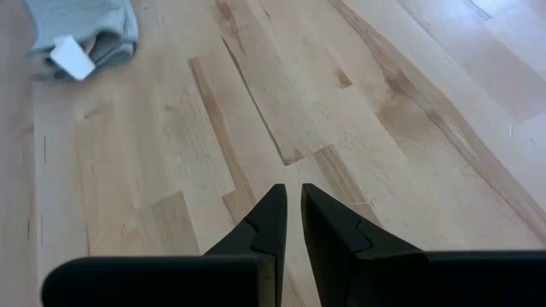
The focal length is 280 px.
### What's the straight distance from the small white tag near <69, 55> over to the microfiber towel near <97, 20>, in millimetres?
It's about 52 mm.

### For a two-finger grasp, how wide is the small white tag near <69, 55>, in millimetres?
Something like 27 mm.

### Say the depth of the microfiber towel near <97, 20>. Answer in millimetres.
Estimated at 299 mm.

### Work out how far the small white tag near <69, 55> is from the camera's viewpoint. Answer in millimetres.
Roughly 279 mm.

